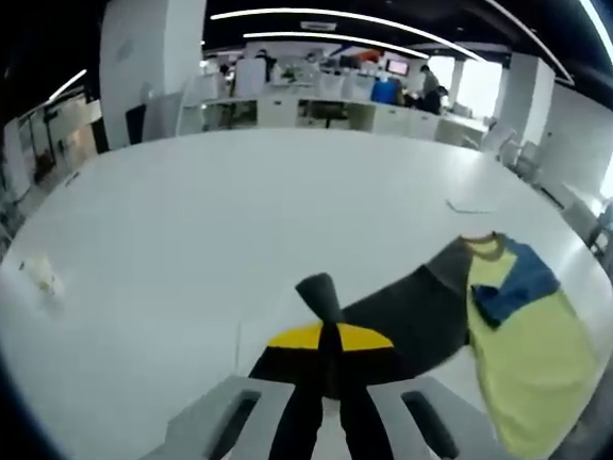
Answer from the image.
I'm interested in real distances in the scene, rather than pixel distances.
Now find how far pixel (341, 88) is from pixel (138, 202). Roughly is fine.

~212 cm.

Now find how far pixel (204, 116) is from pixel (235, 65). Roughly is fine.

~99 cm.

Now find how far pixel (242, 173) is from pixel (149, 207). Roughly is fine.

~25 cm.

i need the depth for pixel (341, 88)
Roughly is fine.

~192 cm.

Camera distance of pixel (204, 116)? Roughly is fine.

~246 cm.

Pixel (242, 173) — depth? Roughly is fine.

~55 cm.

